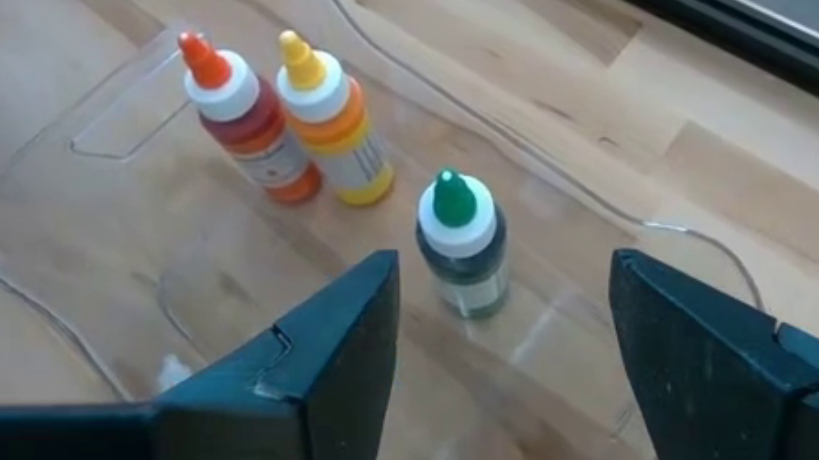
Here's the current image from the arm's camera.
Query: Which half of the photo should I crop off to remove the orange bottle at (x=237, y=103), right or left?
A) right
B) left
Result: B) left
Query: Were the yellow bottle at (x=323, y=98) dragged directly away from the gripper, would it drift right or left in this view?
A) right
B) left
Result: B) left
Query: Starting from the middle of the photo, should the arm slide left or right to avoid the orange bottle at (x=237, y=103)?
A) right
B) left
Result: A) right
